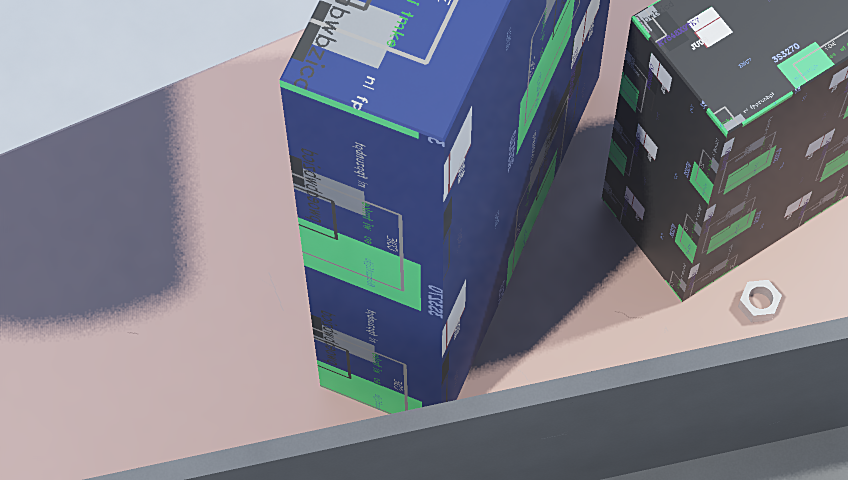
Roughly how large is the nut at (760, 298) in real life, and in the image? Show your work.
Real span ≈ 2.0 cm
Edges: (751, 321), (768, 280)
Span in pixels = √((768 - 751)² + (321 - 280)²) = 44 px
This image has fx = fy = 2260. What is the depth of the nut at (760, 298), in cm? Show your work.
Depth = focal length · real span / span in pixels = 2260 · 2.0 / 44 = 102.7 cm
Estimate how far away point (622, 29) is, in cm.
105.5
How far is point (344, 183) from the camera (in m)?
0.77
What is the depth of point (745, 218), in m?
0.95
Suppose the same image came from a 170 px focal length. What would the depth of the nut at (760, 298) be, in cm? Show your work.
Depth = focal length · real span / span in pixels = 170 · 2.0 / 44 = 7.7 cm
